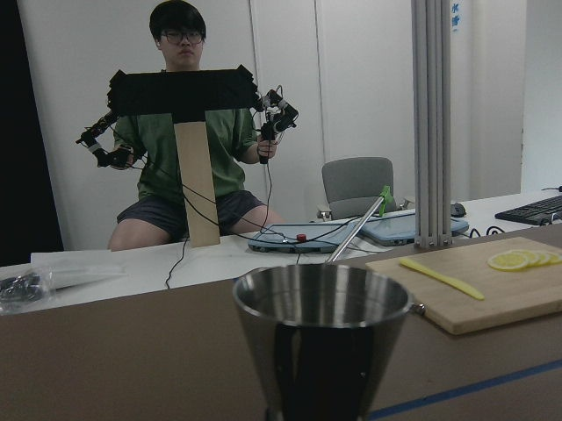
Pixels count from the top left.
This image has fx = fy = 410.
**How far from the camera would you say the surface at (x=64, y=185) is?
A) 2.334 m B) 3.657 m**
A

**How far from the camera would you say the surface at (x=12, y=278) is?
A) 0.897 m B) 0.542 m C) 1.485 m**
A

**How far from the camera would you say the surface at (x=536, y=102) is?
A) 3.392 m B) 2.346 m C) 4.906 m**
B

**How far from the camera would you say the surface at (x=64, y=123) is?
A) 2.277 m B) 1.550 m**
A

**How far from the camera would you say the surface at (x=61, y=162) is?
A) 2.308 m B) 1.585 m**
A

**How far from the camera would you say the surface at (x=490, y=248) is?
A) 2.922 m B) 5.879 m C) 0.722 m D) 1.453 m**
C

